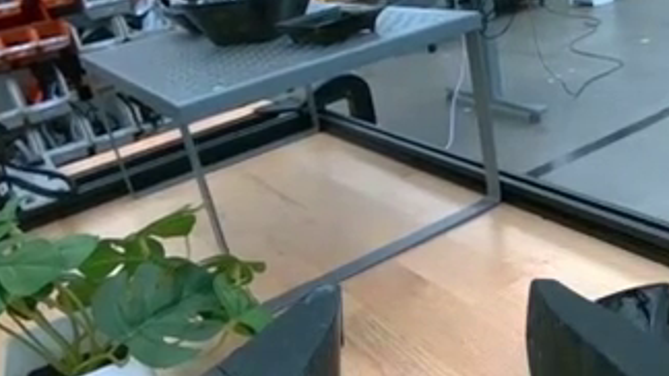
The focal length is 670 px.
(1) What's the depth of point (93, 178) in this frame? Use millimeters.
Solution: About 746 mm
(2) Between point (374, 284) and point (577, 120), which is further from where the shot was taken?
Solution: Point (577, 120)
(3) How far does the camera sit from point (52, 44)? Use millimeters.
Solution: About 2078 mm
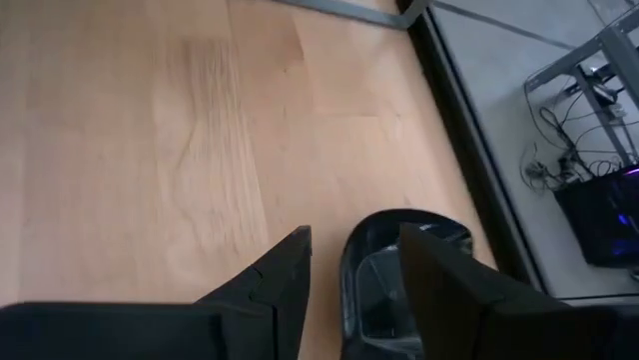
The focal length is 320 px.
(4) What's the depth of the round black mini plate at (378, 285) in this frame? Use millimeters.
Solution: About 166 mm
(5) Between point (2, 107) and point (585, 71), which is further from where the shot was taken?
Solution: Point (585, 71)
(6) How far does the camera sit from point (484, 15)? Use millimeters.
Solution: About 2400 mm
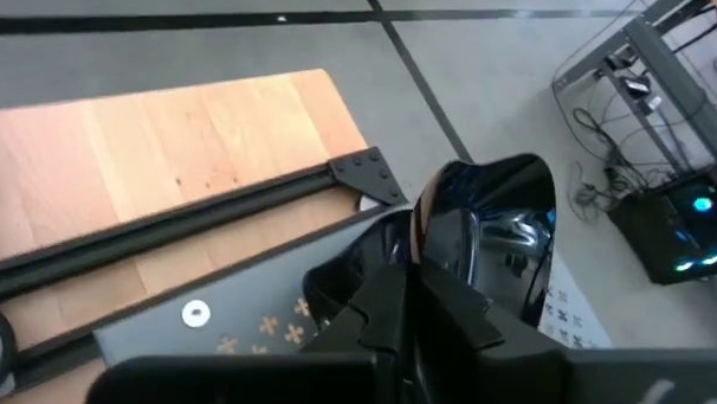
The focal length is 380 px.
(7) What's the depth of the glossy black plate at (484, 226) in this frame? Use millimeters.
Solution: About 136 mm
(8) Between point (546, 119) and point (310, 45), which is further from where the shot was taken?
Solution: Point (546, 119)
(9) How far does the camera sit from point (674, 187)? Use millimeters.
Solution: About 1833 mm
